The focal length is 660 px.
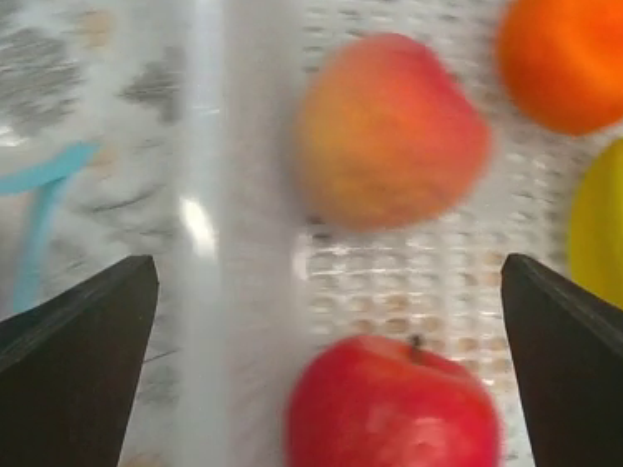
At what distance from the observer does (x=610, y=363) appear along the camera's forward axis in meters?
0.09

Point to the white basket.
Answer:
(241, 30)

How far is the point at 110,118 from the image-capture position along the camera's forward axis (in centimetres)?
28.4

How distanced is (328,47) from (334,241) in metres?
0.09

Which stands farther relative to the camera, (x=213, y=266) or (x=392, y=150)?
(x=392, y=150)

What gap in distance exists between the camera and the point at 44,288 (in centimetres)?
27.4

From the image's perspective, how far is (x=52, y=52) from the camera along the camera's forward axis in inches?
11.16

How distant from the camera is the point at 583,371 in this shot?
4.00 inches

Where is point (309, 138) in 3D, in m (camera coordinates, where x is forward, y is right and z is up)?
(0.244, -0.001, 0.036)

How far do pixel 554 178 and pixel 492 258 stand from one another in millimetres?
51

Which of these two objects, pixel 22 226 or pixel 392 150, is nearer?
pixel 392 150

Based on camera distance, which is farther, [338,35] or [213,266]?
[338,35]

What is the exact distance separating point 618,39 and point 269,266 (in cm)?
17.1

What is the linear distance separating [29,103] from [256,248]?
11.6cm

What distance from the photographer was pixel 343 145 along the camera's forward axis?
0.23 metres

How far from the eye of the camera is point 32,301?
27.3 cm

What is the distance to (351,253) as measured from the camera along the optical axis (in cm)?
29.2

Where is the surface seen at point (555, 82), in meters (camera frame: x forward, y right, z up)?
(0.257, 0.099, 0.061)
